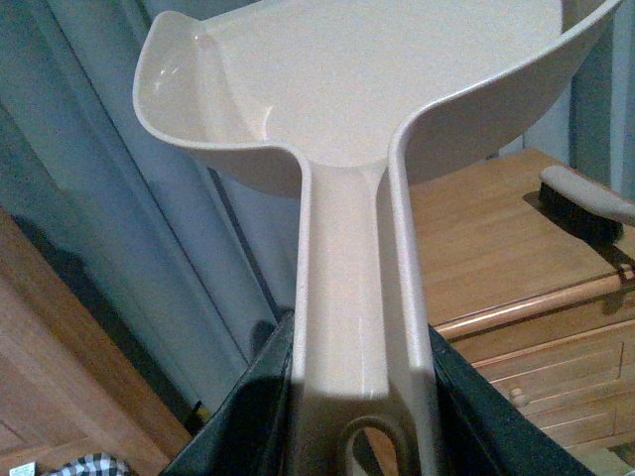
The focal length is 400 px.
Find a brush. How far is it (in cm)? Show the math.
Pixel: (591, 212)
Edge pixels: (570, 230), (596, 182)
Size in the image = sqrt((596 - 570)^2 + (230 - 182)^2) = 55 px
True size ≈ 7.2 cm
Depth = focal length * true size / size in the image = 400 * 7.2 / 55 = 52.4 cm
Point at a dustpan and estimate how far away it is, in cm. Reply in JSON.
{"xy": [331, 104], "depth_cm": 21.3}
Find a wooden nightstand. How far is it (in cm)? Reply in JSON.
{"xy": [534, 304], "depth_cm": 47.8}
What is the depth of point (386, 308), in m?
0.10
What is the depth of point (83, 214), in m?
0.73
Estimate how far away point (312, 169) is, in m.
0.11
